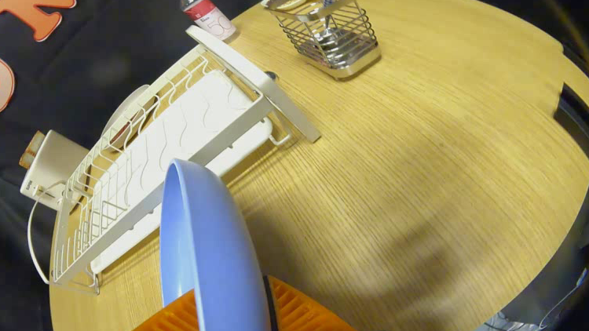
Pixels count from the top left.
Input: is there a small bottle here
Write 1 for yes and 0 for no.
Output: 1
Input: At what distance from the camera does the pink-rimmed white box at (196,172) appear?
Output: No pink-rimmed white box in view, so I can't say.
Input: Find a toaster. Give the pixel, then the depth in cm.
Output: The camera can't see the toaster from here.
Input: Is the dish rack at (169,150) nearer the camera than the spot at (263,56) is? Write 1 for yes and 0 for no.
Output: 1
